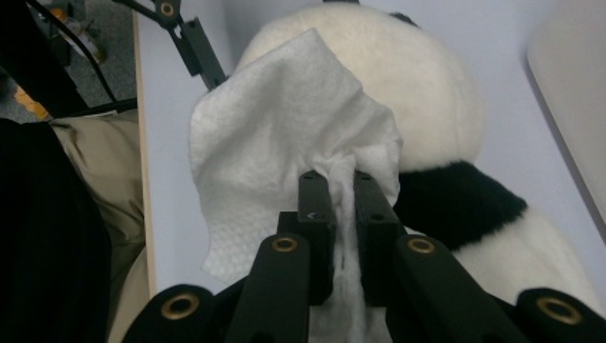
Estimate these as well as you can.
Query: Which is farther out, the panda near (428, 79) or the white wipe near (277, 135)?
Result: the panda
Query: Could you tell me how far apart the white wipe near (277, 135) and the point at (560, 175) really are in cm? No need to be exact.
Result: approx. 23 centimeters
Query: How far does the camera sit from the point at (230, 109) in cm? No need to be exact.
Result: approx. 9 centimeters
